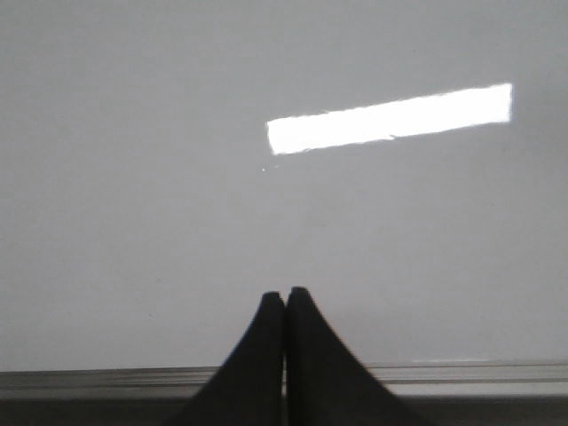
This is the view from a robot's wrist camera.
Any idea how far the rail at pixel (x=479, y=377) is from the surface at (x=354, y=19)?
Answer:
The straight-line distance between the rail at pixel (x=479, y=377) and the surface at (x=354, y=19) is 25.3 centimeters.
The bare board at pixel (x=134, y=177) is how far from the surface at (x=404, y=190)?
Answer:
Between the surface at (x=404, y=190) and the bare board at pixel (x=134, y=177), the distance is 19.3 centimeters.
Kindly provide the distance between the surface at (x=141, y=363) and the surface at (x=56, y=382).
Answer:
The segment joining the surface at (x=141, y=363) and the surface at (x=56, y=382) has a length of 5.9 centimeters.
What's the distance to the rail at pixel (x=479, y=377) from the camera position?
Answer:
The photo places the rail at pixel (x=479, y=377) at a depth of 24.7 centimeters.
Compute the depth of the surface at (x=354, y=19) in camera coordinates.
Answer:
The depth of the surface at (x=354, y=19) is 32.3 centimeters.
